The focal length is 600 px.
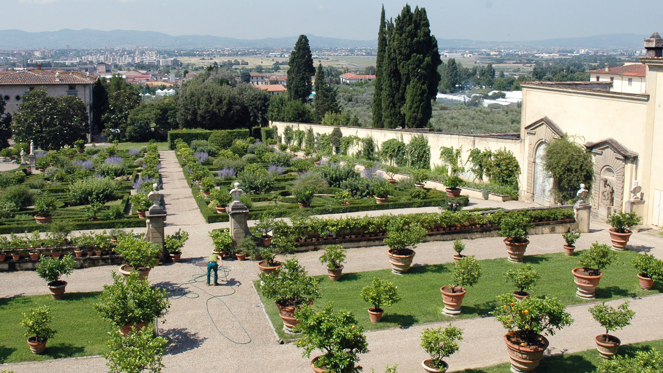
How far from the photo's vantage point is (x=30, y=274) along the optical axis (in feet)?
48.9

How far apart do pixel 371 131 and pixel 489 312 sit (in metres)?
23.4

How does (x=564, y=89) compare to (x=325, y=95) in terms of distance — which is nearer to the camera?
(x=564, y=89)

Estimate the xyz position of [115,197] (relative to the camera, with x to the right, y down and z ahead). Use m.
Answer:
(-8.75, 0.45, 24.33)

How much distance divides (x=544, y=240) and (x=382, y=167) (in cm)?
1323

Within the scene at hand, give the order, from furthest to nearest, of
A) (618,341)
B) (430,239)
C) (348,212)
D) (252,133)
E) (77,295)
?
(252,133), (348,212), (430,239), (77,295), (618,341)

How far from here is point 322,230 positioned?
16.8m

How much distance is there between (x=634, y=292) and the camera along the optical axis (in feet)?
43.6

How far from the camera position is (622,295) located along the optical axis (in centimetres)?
1317

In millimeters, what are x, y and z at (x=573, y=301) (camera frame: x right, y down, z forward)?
(5171, 2447, 12822)

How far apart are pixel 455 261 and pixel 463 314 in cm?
336

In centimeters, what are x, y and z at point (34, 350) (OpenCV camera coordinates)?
(-517, 285, 1051)

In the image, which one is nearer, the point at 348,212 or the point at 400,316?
the point at 400,316

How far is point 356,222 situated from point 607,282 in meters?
6.62

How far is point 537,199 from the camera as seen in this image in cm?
2392

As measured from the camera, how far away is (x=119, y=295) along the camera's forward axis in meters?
10.5

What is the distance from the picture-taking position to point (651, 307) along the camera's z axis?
40.9 ft

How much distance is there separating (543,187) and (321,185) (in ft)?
29.1

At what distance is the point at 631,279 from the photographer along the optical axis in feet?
46.2

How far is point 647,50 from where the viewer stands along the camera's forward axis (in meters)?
19.6

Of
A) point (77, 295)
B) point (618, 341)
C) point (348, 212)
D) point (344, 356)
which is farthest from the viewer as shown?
point (348, 212)

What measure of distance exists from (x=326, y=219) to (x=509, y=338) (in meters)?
8.13
